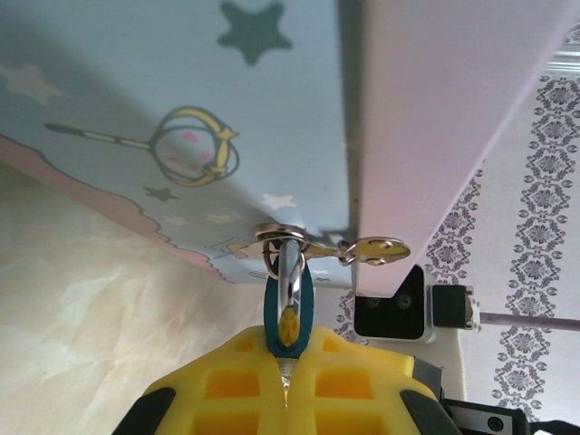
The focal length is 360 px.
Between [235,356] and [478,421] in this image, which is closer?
[235,356]

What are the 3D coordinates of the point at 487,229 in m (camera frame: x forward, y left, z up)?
(0.601, -0.345, -0.016)

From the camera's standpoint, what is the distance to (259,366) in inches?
2.84

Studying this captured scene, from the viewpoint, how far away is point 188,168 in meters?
0.070

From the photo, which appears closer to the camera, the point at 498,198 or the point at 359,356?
the point at 359,356

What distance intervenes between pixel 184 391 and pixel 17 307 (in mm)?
57

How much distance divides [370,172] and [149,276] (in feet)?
0.354

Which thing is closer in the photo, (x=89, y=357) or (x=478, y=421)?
(x=89, y=357)

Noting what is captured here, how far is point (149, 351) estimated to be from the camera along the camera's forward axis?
149mm

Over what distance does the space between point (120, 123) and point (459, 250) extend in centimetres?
64.3

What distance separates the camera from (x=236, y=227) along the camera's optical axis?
0.099m

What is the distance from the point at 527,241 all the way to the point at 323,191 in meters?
0.648

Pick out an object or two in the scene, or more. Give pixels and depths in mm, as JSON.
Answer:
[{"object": "small teal padlock", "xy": [288, 306], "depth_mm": 80}, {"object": "pale-blue tin", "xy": [181, 109], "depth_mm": 53}]

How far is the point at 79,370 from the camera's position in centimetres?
11.3

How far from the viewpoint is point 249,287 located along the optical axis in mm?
258

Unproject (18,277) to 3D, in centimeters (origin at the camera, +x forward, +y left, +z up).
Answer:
(8.8, 6.6, -1.4)

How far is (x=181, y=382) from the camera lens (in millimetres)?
66

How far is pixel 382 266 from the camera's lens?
111 millimetres
